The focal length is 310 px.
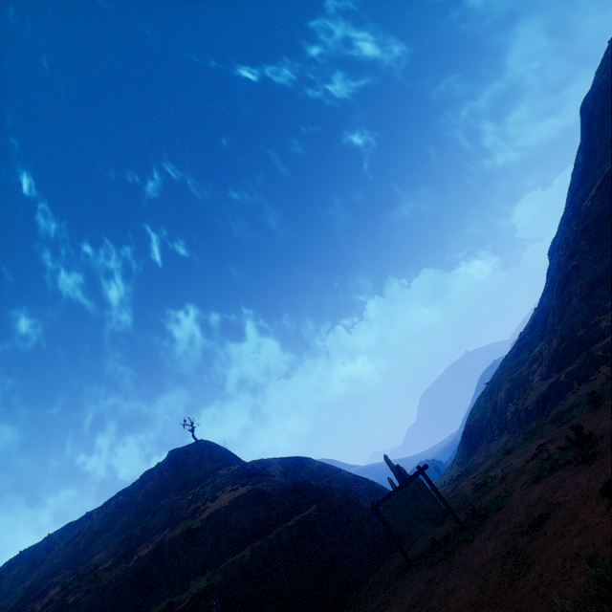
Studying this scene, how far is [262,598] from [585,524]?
37.7 ft

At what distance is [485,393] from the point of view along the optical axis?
46.4 meters

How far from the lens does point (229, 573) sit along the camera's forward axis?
12.7 meters

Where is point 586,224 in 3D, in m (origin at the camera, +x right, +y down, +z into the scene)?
(22.77, -6.63, 24.83)

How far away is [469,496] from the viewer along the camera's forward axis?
1485 cm

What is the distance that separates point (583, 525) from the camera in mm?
5211

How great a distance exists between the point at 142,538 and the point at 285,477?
1337 centimetres

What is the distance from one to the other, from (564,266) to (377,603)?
97.3 ft

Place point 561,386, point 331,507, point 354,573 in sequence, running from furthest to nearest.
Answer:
point 561,386
point 331,507
point 354,573

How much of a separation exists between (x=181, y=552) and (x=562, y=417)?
22.4m

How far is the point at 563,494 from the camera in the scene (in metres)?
7.20

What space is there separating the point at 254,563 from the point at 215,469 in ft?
82.6

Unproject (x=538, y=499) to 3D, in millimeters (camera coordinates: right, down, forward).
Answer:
(6183, 5142, 8125)

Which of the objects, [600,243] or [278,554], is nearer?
[278,554]

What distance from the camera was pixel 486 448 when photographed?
32.9 meters

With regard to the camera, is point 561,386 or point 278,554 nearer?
point 278,554

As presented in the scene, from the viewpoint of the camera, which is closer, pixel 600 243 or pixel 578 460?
pixel 578 460

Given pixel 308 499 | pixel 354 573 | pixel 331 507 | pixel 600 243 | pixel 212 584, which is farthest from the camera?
pixel 600 243

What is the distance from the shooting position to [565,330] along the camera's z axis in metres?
24.9

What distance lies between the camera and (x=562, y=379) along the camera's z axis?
68.6ft

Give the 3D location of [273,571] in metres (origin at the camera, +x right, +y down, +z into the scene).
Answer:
(-1.30, 10.80, 12.45)

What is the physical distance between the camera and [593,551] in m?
4.38

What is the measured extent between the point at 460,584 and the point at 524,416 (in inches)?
952
